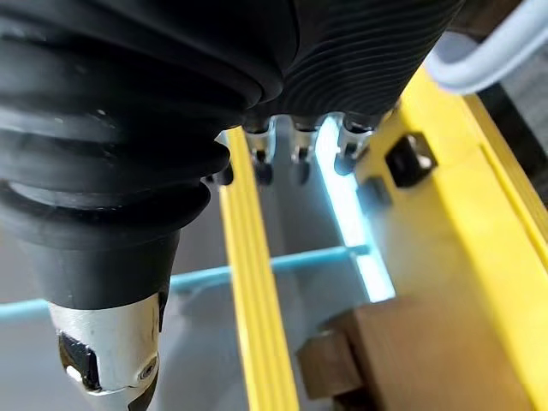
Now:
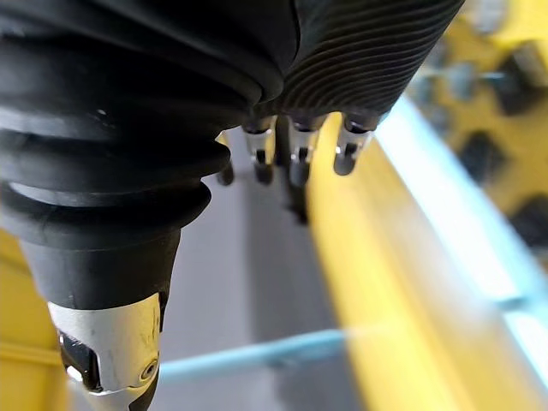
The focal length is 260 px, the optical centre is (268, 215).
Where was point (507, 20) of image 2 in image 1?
hidden
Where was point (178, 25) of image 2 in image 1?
on the gripper
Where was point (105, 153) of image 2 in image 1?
on the gripper
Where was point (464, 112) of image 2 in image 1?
hidden
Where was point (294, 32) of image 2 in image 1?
on the gripper
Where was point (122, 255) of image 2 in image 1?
on the gripper
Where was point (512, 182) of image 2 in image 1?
[378, 171]
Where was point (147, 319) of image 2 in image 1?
on the gripper
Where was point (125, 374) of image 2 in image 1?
on the gripper
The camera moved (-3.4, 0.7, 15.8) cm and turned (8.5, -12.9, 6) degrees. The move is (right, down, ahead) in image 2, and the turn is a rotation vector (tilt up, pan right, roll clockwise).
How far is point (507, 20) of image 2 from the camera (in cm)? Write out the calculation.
Same point in image 1: hidden, so can't triangulate
Depth by eye ≈ 50.5 cm
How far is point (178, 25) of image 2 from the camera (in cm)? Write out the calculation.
Same point in image 1: it moves with the camera, so can't triangulate
Depth by eye ≈ 4.8 cm
